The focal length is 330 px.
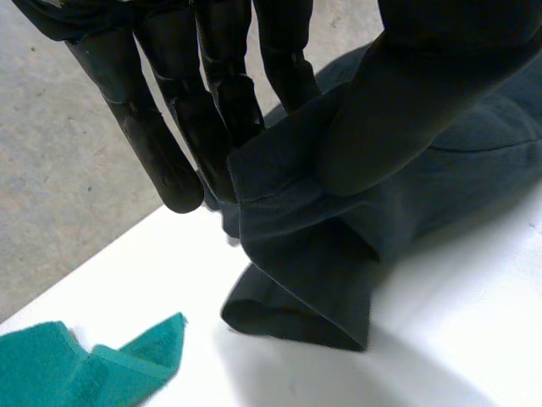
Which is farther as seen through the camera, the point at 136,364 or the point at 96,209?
the point at 96,209

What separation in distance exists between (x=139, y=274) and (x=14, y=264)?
11.43 inches

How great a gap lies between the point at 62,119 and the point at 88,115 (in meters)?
0.040

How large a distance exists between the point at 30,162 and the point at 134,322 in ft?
1.234

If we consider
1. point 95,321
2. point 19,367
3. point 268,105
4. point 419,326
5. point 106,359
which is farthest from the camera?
point 268,105

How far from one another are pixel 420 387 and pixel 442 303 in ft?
0.161

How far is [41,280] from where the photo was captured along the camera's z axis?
57.2cm

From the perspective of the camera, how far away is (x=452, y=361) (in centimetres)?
15.7

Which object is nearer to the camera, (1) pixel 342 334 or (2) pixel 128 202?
(1) pixel 342 334

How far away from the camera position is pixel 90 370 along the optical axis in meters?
0.215

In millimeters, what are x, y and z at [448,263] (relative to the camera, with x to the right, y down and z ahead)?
(107, 35, 201)

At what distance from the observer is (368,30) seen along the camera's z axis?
797 millimetres

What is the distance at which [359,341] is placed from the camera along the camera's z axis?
0.591 feet

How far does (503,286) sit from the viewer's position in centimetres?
17.4

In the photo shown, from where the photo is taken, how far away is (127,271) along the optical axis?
0.451 meters

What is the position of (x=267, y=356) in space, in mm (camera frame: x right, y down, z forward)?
(-3, 96, 213)

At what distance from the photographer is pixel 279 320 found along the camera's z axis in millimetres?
221

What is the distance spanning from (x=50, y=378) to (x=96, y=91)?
1.488ft

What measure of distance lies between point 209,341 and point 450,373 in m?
0.165

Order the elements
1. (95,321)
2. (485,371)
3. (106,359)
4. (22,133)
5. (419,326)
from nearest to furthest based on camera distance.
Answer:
(485,371) → (419,326) → (106,359) → (95,321) → (22,133)

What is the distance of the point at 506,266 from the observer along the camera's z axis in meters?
0.182

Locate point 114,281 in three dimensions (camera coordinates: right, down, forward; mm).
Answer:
(-212, 102, 446)

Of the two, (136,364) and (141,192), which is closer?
(136,364)
